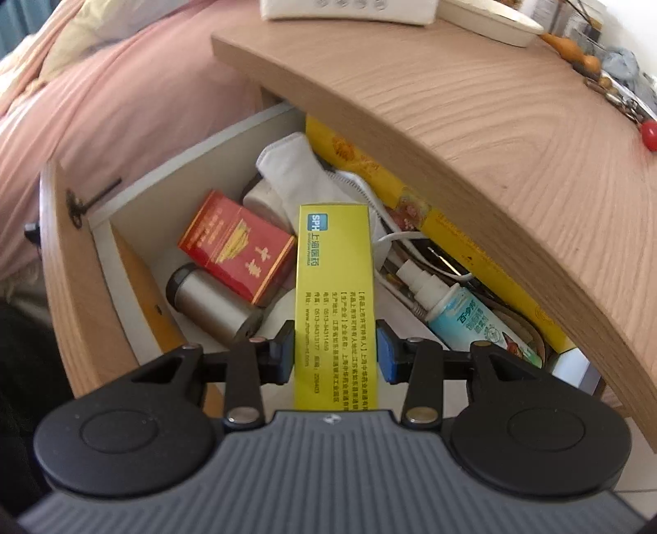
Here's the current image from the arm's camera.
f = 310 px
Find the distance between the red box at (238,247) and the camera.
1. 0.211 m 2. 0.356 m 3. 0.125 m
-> 1
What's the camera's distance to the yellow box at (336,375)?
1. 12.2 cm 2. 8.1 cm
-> 1
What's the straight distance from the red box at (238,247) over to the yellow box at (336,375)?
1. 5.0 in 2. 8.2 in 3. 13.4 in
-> 1
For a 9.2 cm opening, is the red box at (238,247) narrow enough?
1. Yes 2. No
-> 1
